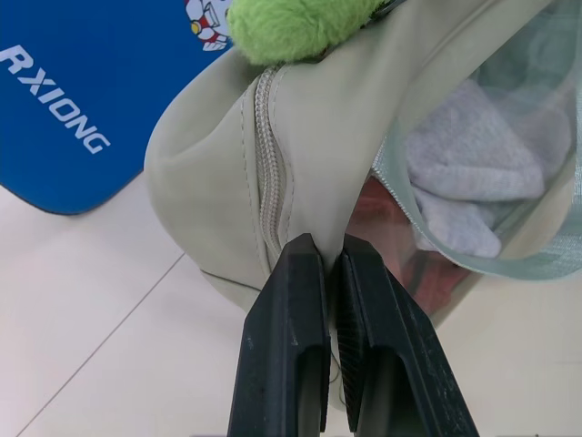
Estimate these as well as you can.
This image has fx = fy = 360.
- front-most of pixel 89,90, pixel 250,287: pixel 250,287
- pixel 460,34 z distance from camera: 11.0 centimeters
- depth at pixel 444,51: 11.0 centimeters
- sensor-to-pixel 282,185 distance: 10.5 centimeters
